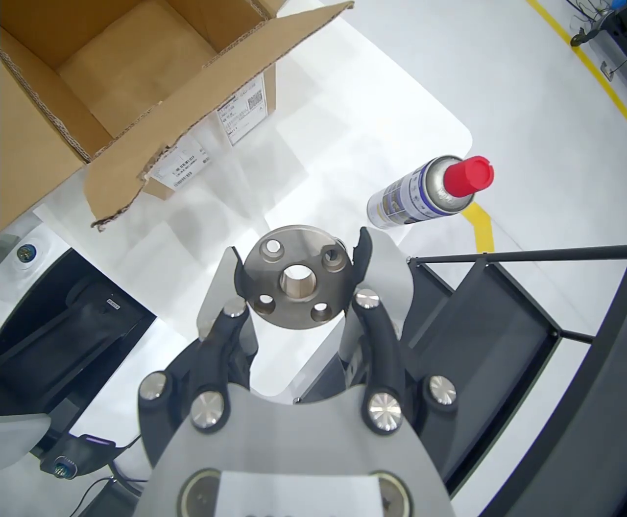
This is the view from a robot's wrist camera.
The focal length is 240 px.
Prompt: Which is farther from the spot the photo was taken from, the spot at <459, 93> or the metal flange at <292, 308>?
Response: The spot at <459, 93>

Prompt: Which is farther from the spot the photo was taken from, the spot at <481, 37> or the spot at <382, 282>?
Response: The spot at <481, 37>

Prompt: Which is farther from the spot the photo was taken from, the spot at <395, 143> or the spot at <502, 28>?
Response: The spot at <502, 28>

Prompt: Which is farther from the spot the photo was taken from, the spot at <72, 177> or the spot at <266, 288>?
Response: The spot at <72, 177>

